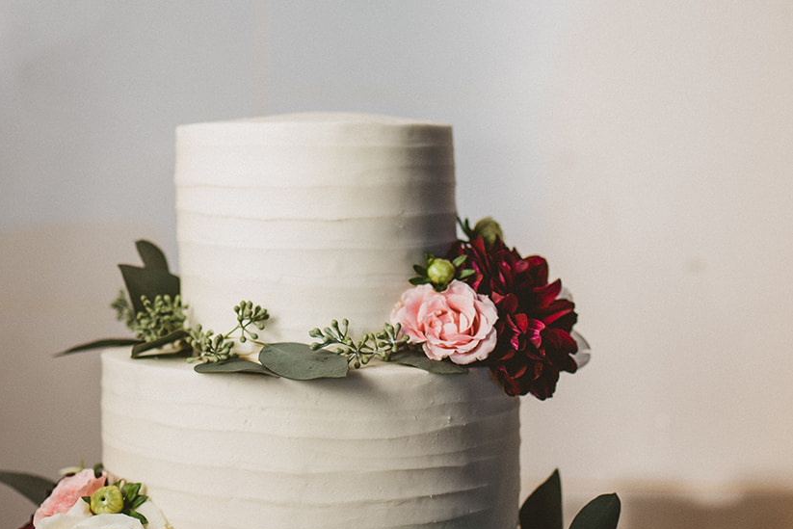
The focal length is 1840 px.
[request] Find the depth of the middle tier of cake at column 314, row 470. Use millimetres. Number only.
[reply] 903
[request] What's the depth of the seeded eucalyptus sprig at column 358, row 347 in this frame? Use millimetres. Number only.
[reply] 916
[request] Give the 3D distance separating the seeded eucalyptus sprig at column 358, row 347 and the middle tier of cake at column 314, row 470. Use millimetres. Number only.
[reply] 66
